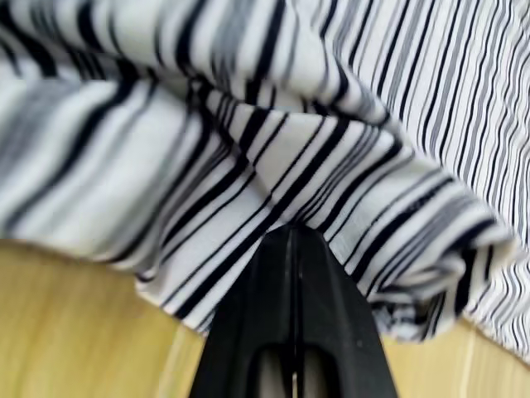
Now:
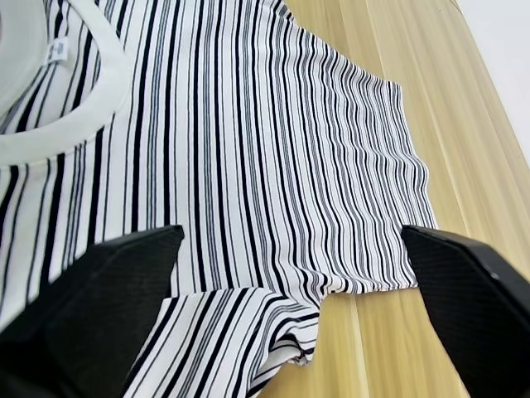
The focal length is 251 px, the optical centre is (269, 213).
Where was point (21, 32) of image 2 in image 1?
out of view
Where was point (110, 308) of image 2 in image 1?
on the gripper
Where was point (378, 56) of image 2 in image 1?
out of view
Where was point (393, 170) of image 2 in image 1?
out of view
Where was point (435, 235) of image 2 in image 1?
on the gripper
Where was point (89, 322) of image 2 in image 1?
on the gripper
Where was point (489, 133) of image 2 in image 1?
out of view
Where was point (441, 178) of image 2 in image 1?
out of view
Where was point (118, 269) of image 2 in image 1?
on the gripper
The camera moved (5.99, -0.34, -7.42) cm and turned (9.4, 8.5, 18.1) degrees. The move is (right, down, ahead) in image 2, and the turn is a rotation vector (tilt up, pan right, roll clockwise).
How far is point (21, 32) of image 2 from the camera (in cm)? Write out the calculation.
Match in image 1: out of view, so can't triangulate
Depth ≈ 15.9 cm
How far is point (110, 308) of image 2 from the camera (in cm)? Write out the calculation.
Match in image 1: it moves with the camera, so can't triangulate
Depth ≈ 5.8 cm
